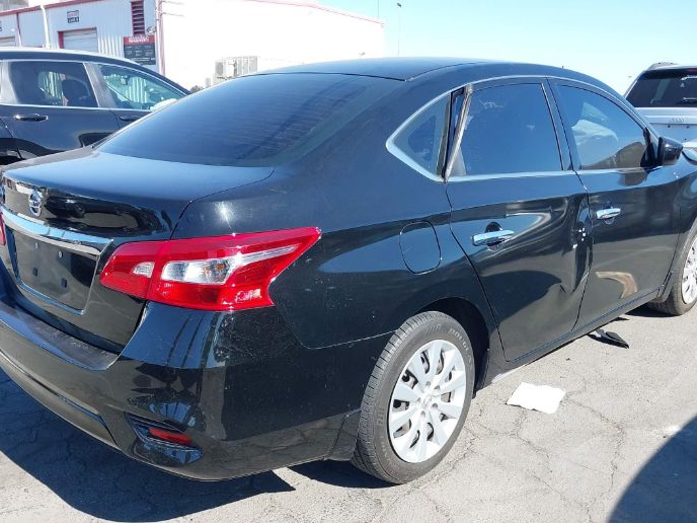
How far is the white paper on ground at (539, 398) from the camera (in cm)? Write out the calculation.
Opposite edges: (513, 392), (561, 402)
True size ≈ 27.1 cm
Size in pixels = sqrt((561 - 513)^2 + (402 - 392)^2) = 49 px
Focal length ≈ 720 px
Depth = focal length * true size / size in pixels = 720 * 27.1 / 49 = 398.2 cm
